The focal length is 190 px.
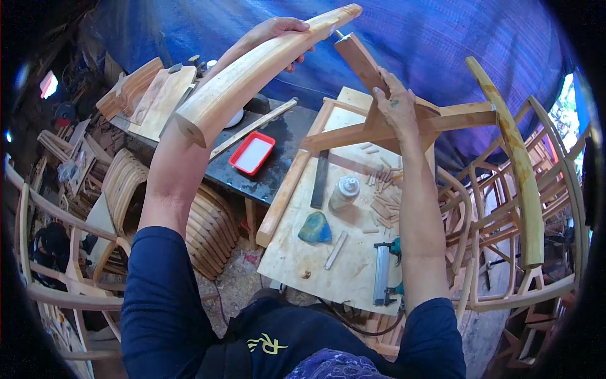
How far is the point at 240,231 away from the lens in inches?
56.54

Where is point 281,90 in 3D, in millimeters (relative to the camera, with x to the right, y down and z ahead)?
(-124, -610, 1186)

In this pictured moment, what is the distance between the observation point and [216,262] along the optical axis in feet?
3.699

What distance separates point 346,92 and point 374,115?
1.779 feet

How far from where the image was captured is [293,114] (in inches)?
33.93

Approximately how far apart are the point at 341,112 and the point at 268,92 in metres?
0.636

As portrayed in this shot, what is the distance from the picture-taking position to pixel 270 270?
0.552 m

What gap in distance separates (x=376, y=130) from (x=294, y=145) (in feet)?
1.211

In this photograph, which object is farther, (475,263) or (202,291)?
(202,291)

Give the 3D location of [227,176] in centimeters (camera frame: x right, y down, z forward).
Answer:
(-27.8, -2.3, 71.3)

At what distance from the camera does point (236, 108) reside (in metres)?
0.200

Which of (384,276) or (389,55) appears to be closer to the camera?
(384,276)

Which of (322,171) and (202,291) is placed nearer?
(322,171)

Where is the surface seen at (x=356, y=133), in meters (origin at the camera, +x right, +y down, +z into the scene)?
(0.166, -0.141, 0.541)

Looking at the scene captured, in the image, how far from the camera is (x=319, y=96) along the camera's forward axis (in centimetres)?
121.7

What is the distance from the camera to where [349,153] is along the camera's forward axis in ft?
2.442

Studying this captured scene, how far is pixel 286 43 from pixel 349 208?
1.758 ft

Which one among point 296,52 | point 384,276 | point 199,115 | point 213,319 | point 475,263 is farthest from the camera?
point 213,319

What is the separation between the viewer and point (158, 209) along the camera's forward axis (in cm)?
19.3

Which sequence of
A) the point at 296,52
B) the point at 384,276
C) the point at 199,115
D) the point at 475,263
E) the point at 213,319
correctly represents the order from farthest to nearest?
the point at 213,319
the point at 475,263
the point at 384,276
the point at 296,52
the point at 199,115

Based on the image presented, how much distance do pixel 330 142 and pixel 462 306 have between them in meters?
1.054

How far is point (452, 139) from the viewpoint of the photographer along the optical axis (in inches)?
39.24

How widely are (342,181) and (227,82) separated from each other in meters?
0.384
